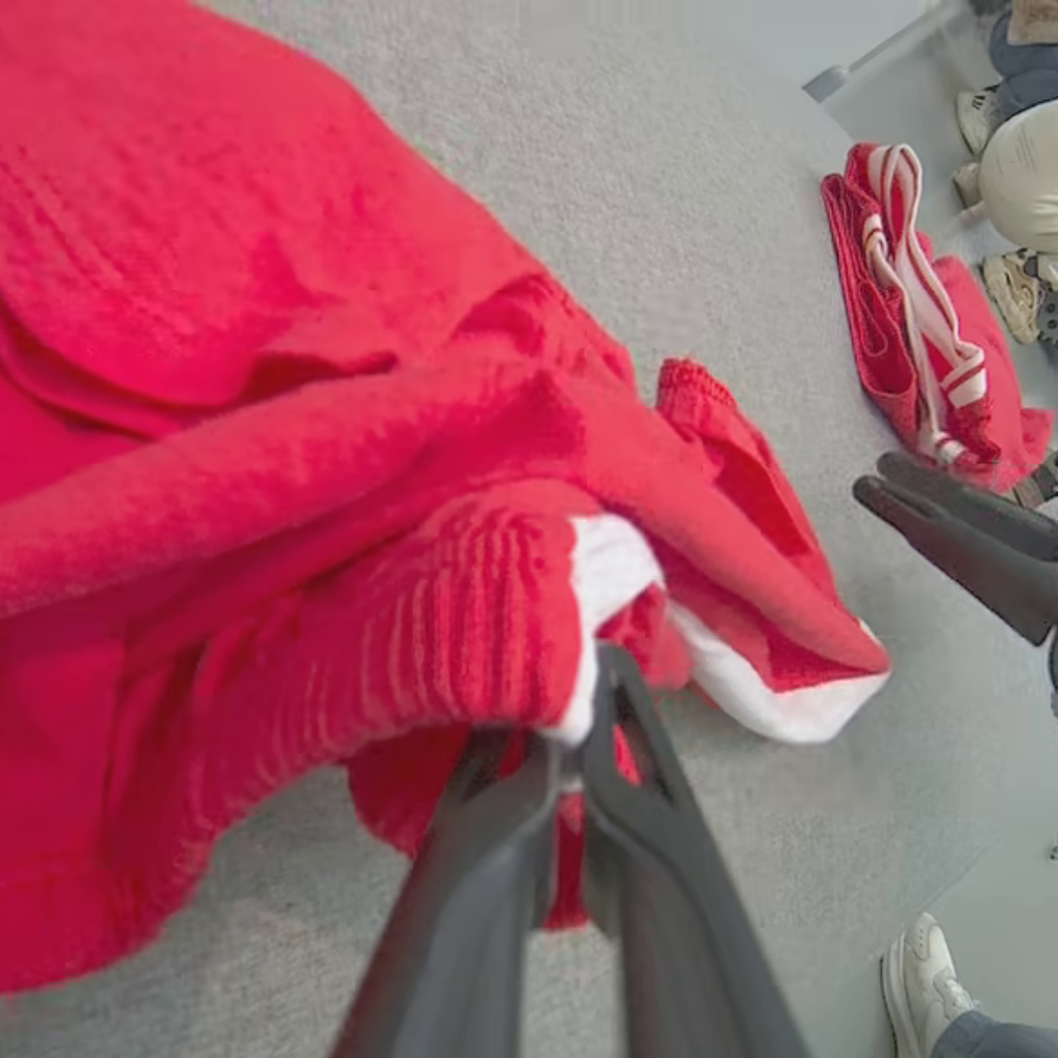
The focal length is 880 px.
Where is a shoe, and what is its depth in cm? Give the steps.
Position in the image: (1015, 292)
Edges: (997, 256), (1039, 336)
Size in pixels = √((1039 − 997)² + (336 − 256)²) = 90 px
Actual size ≈ 24.3 cm
Depth = focal length × actual size ÷ size in pixels = 880 × 24.3 ÷ 90 = 237.6 cm
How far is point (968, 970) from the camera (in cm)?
109.9
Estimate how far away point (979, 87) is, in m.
2.588
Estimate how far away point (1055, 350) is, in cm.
244.8
